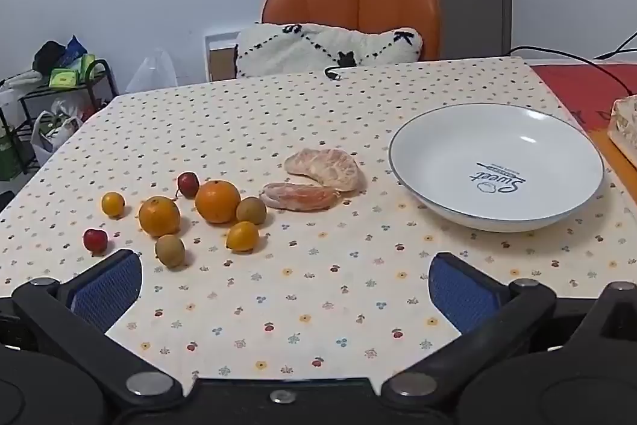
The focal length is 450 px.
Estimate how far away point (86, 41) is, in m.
2.047
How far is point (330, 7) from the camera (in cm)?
115.2
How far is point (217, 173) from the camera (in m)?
0.499
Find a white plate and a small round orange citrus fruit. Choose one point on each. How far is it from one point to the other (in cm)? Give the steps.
White plate: at (499, 169), depth ≈ 41.6 cm
Small round orange citrus fruit: at (217, 199), depth ≈ 40.7 cm
Offset across the image ≈ 27.8 cm
Depth offset = 41.6 - 40.7 = 0.9 cm
Total distance = √(offset across the image² + depth offset²) = √(27.8² + 0.9²) = 27.8 cm
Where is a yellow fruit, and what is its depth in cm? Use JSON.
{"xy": [157, 215], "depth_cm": 39.9}
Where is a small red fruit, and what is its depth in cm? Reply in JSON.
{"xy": [94, 239], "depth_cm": 39.3}
